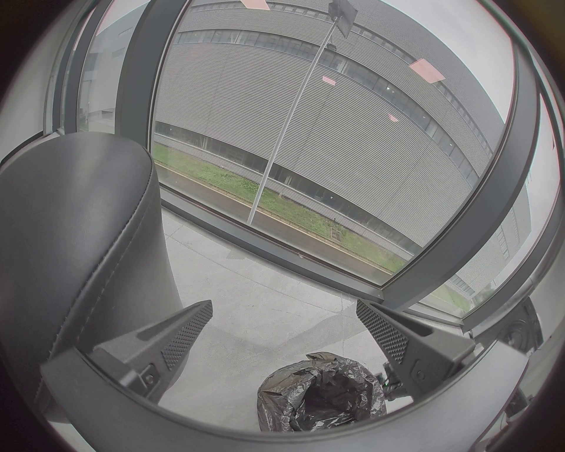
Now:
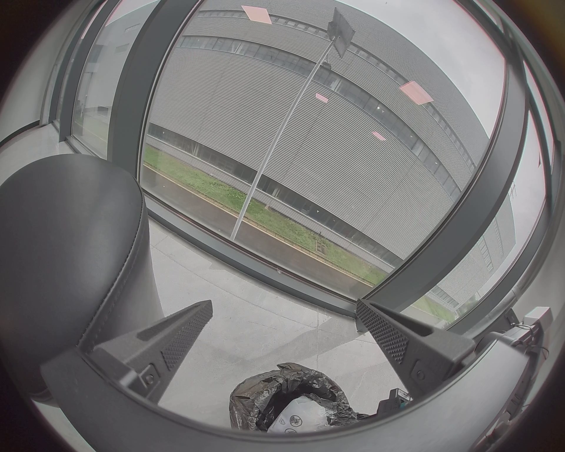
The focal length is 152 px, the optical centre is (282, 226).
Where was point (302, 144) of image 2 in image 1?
[312, 130]
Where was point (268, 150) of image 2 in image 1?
[279, 138]
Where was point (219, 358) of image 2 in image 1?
[238, 350]
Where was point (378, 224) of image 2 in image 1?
[394, 209]
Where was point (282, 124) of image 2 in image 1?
[291, 110]
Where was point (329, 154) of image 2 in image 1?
[341, 138]
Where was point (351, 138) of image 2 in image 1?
[363, 121]
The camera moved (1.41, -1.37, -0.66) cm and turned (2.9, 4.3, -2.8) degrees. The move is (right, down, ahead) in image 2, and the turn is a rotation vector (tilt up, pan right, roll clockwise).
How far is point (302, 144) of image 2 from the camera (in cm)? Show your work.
Match in image 1: (312, 130)
Lens distortion: too large to triangulate
Depth by eye ≈ 45.7 cm
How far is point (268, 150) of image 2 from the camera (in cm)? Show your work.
Match in image 1: (279, 138)
Lens distortion: too large to triangulate
Depth by eye ≈ 47.9 cm
